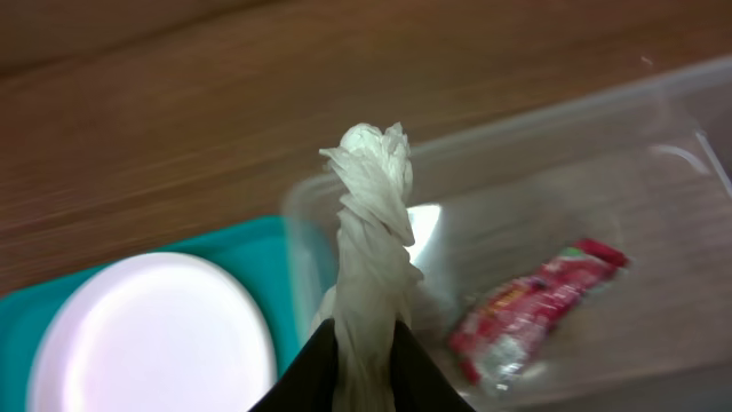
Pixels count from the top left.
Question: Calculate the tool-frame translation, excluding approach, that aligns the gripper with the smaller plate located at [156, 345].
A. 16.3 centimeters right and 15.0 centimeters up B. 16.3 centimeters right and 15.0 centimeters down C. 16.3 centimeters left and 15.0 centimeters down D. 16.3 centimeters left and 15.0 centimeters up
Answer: C.

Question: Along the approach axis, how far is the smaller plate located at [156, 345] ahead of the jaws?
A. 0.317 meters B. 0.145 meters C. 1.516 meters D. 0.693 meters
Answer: B.

